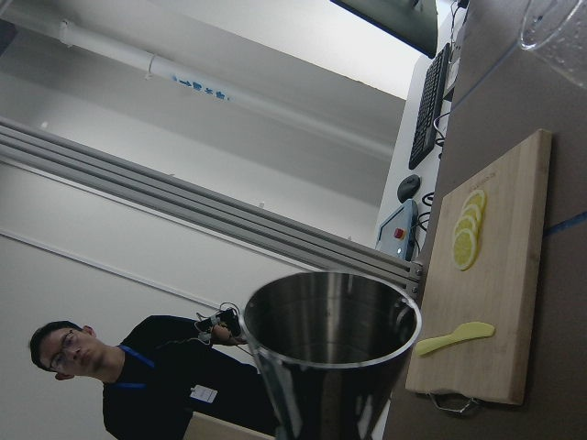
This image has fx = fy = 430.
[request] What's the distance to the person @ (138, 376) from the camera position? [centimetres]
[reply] 165.9 centimeters.
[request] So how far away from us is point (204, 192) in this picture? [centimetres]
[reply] 73.1 centimeters.
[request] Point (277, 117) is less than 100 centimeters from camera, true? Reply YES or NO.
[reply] NO.
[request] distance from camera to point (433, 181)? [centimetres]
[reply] 116.0 centimeters.
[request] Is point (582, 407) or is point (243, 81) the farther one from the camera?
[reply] Point (243, 81).
